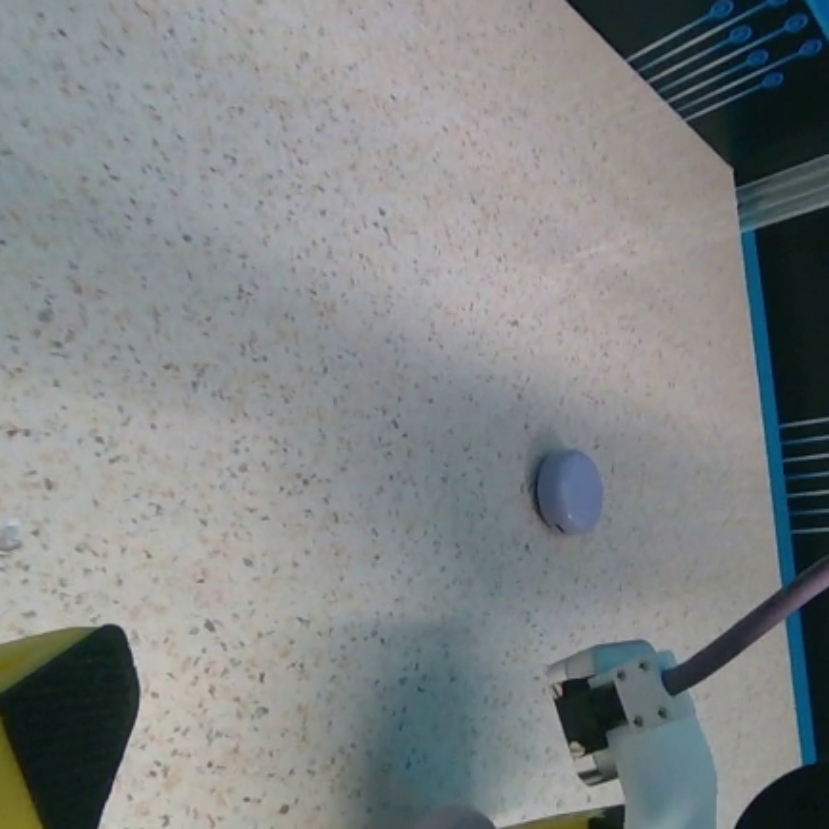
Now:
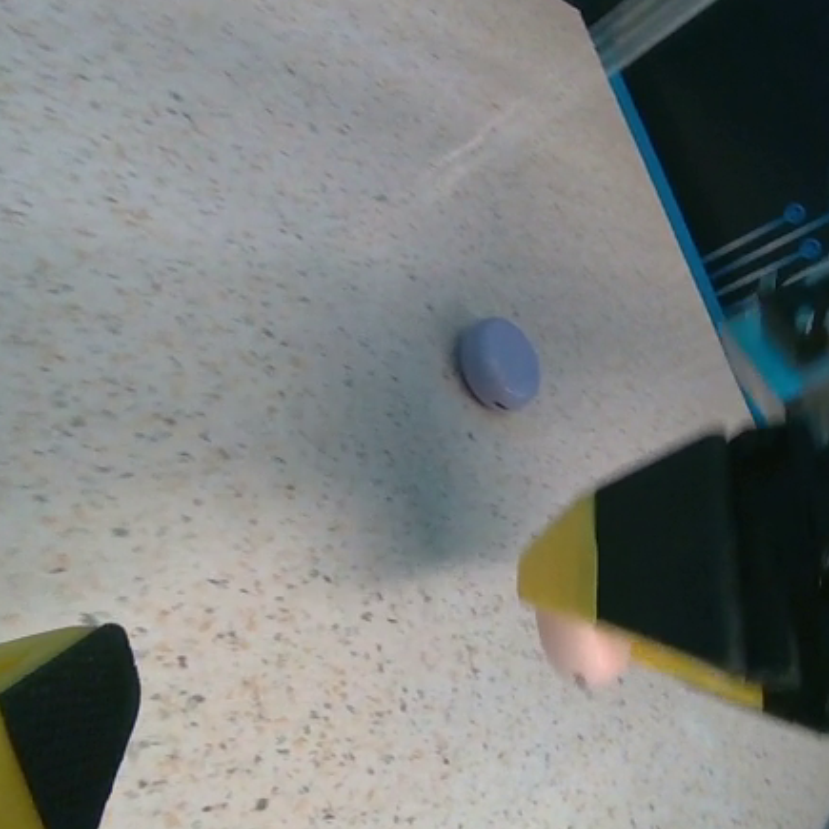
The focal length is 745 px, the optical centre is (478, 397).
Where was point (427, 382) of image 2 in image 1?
[506, 491]
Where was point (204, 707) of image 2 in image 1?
[267, 719]
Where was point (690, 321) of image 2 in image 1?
[750, 482]
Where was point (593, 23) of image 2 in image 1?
[743, 184]
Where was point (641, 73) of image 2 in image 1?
[774, 239]
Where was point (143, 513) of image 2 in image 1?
[267, 552]
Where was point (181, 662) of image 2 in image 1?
[261, 678]
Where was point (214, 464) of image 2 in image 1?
[327, 524]
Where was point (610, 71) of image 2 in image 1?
[745, 229]
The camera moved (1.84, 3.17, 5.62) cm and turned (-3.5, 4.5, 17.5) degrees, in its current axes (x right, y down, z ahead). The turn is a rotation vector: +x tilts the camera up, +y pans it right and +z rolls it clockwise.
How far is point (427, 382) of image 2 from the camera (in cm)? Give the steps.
In image 1: (506, 491)
Lens distortion: small
Corrected for the turn = (506, 491) rotated by (3.5, -4.5, -17.5) degrees = (468, 442)
Shift in y = 442 − 382 = 60 px
Pixels from centre = 442 − 397 = 45 px
Depth = (focal length × move down − pixels from centre × move ahead) / shift = (745 × 3.17 − 45 × 5.62) / 60 = (2361.65 − 252.9) / 60 = 2108.75 / 60 = 35.1 cm
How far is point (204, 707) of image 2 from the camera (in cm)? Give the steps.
In image 1: (267, 719)
Lens distortion: small
Corrected for the turn = (267, 719) rotated by (3.5, -4.5, -17.5) degrees = (310, 729)
Shift in x = 310 − 204 = 106 px
Pixels from centre = 310 − 478 = -168 px
Depth = (focal length × move right − pixels from centre × move ahead) / shift = (745 × 1.84 − (-168) × 5.62) / 106 = (1370.8 − (-944.16)) / 106 = 2314.96 / 106 = 21.8 cm
